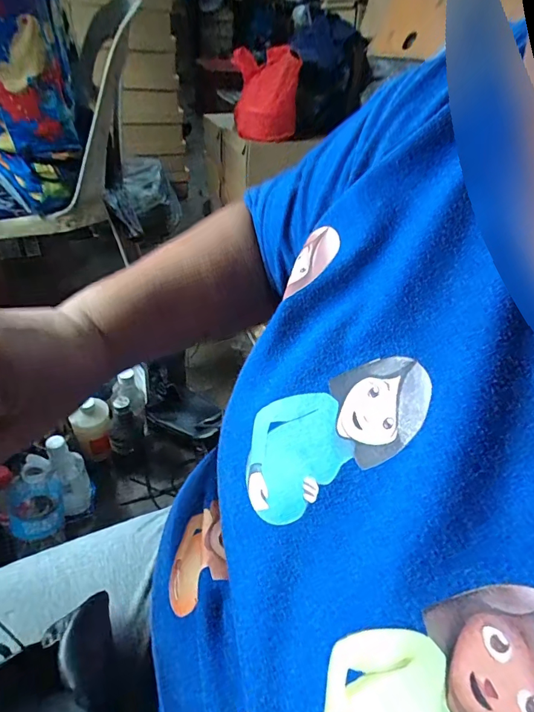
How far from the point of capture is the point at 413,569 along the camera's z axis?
0.458 ft

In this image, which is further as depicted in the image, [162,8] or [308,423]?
[162,8]

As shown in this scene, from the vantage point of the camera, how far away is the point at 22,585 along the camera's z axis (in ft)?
1.15

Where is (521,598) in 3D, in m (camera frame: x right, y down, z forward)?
(0.075, 0.072, 0.128)

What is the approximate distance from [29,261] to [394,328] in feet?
5.03

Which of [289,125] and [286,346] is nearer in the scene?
[286,346]

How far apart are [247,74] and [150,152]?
996mm

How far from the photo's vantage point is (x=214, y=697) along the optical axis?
0.20m

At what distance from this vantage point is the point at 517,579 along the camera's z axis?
130 mm

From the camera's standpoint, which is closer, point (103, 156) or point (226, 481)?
point (226, 481)

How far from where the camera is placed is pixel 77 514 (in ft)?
2.64

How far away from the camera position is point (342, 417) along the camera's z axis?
18.5 cm

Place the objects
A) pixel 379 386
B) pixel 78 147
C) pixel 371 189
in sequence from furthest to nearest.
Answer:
pixel 78 147 → pixel 371 189 → pixel 379 386

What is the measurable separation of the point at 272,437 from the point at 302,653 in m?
0.08

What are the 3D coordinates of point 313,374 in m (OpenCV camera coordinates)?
(0.021, 0.008, 0.198)

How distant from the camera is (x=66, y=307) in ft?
0.85

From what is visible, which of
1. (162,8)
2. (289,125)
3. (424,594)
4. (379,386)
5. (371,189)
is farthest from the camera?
(162,8)

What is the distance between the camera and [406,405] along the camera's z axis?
0.565 ft

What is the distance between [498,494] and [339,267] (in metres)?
0.12

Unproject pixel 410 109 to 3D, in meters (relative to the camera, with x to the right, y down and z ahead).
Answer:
(0.070, -0.121, 0.212)

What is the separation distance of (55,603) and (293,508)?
0.27 m

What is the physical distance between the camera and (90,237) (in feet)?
4.77

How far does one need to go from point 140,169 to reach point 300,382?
168.3 centimetres
